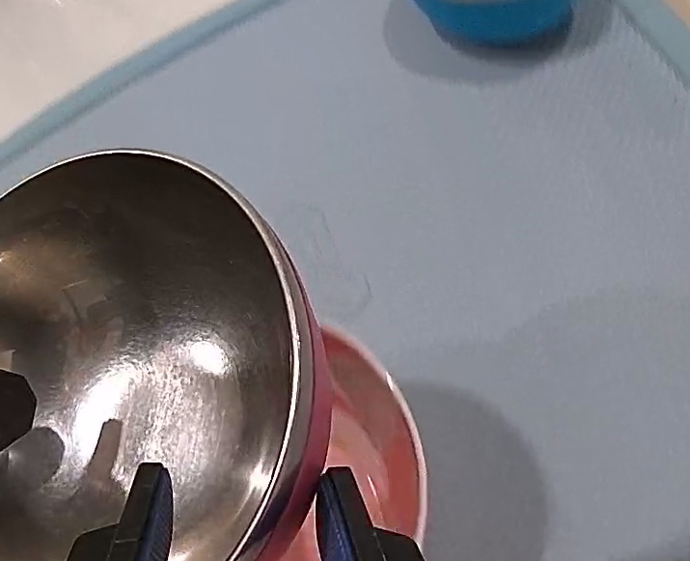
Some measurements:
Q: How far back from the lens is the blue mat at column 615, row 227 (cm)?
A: 27.1 cm.
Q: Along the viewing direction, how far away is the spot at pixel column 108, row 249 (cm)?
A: 15.4 cm.
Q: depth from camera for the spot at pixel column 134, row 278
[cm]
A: 15.6 cm.
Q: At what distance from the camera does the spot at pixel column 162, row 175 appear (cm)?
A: 13.9 cm.
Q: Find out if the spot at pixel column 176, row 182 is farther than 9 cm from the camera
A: Yes.
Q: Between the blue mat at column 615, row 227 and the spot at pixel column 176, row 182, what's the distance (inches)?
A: 8.6 in.
